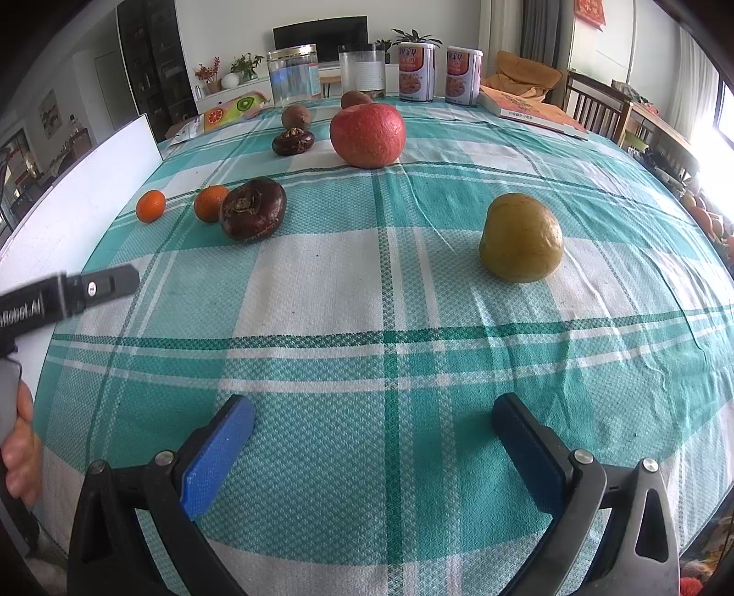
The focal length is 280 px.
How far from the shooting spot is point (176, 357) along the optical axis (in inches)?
4.94

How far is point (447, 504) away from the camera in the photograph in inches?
3.33

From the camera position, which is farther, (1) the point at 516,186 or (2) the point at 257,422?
(1) the point at 516,186

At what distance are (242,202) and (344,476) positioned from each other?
0.166 metres

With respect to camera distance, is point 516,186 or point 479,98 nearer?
point 516,186

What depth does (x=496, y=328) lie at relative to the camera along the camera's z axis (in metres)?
0.129

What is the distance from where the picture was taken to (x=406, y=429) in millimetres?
103

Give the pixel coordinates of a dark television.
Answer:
(319, 37)

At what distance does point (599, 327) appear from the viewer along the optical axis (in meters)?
0.125

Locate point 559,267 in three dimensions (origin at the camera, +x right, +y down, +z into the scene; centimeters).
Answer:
(12.2, -3.1, 15.1)

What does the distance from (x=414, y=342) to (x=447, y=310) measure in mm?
25

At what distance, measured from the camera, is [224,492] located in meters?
0.087

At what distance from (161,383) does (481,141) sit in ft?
1.235

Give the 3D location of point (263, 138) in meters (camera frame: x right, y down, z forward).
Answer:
(-0.143, -0.236, 0.302)

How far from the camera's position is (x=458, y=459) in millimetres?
95

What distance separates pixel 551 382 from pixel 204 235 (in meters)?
0.241

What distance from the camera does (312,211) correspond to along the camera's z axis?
18.9 cm

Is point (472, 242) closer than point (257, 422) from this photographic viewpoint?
No
